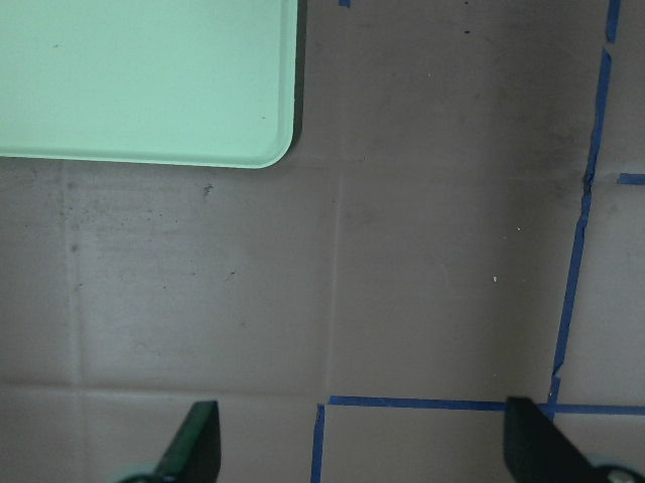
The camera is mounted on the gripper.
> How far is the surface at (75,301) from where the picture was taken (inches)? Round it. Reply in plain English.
The surface at (75,301) sits 18 inches from the camera.
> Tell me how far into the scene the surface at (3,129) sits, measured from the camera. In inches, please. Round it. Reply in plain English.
The distance between the lens and the surface at (3,129) is 16 inches.
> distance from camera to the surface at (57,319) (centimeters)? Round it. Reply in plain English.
From the viewpoint of this photo, the surface at (57,319) is 45 centimeters away.
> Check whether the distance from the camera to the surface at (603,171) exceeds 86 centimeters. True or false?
false
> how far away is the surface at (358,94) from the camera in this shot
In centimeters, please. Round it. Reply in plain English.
From the viewpoint of this photo, the surface at (358,94) is 42 centimeters away.
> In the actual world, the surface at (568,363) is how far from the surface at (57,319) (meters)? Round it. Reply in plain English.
The surface at (568,363) and the surface at (57,319) sit about 0.51 meters from each other.
